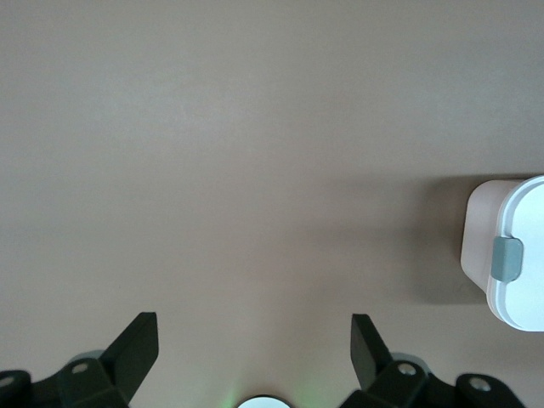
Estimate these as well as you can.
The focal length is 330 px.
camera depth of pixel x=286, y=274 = 65.0 centimeters.
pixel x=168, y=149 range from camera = 60.3 centimeters.
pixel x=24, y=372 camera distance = 10.1 centimeters.
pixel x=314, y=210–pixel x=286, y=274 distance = 13.8 centimeters.
